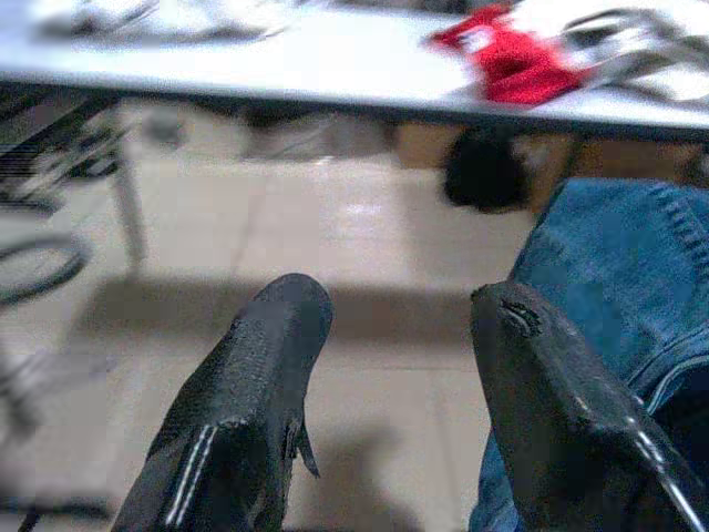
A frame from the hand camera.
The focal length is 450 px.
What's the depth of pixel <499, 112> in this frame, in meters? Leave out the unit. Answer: 0.466
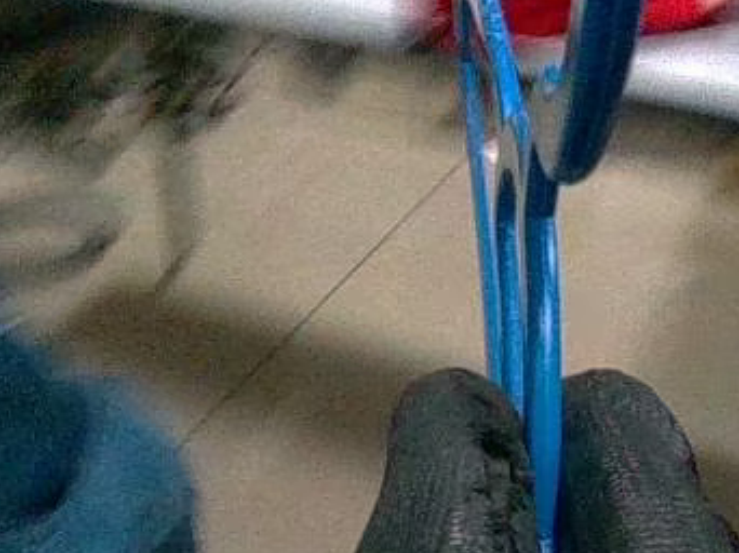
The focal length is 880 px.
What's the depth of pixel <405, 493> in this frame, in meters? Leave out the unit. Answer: 0.070
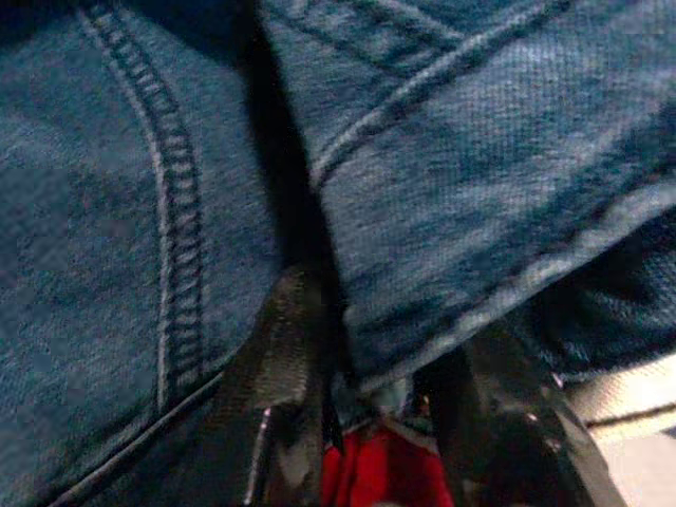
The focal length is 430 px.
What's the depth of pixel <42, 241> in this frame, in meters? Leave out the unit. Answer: 0.084
